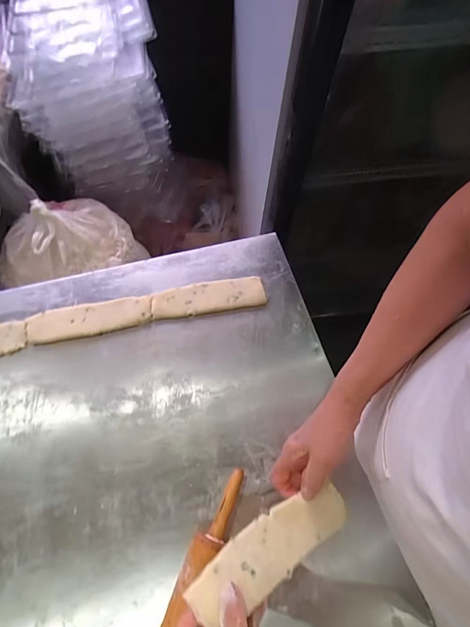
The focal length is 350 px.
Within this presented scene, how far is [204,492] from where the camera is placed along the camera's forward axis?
1.604 feet

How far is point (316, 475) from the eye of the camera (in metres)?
0.396

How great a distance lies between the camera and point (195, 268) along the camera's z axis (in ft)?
2.143

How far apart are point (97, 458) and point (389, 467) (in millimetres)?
392

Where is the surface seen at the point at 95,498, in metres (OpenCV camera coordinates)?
(-0.196, 0.260, 0.480)

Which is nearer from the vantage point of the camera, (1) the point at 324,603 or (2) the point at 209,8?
(1) the point at 324,603

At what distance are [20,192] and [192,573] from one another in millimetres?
839

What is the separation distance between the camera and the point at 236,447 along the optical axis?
52.1 cm

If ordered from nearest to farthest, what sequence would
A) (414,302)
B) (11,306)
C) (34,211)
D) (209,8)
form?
(414,302) → (11,306) → (34,211) → (209,8)

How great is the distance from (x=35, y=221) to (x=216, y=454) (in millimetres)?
618

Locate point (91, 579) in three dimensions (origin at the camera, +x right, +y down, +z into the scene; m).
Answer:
(-0.187, 0.347, 0.441)

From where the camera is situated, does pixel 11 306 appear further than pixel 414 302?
Yes

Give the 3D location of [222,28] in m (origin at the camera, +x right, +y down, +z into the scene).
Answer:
(-0.037, -0.795, 1.026)

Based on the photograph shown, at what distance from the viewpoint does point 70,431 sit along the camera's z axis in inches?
20.50

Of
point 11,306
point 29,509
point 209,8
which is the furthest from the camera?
point 209,8

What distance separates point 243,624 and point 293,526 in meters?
0.124

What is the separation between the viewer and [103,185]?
95.2 cm

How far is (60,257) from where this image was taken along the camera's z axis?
2.529ft

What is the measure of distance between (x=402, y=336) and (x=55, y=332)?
0.509m

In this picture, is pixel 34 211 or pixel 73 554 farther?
pixel 34 211

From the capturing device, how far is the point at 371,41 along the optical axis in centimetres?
55.7

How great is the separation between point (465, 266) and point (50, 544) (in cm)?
59.9

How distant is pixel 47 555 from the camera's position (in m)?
0.450
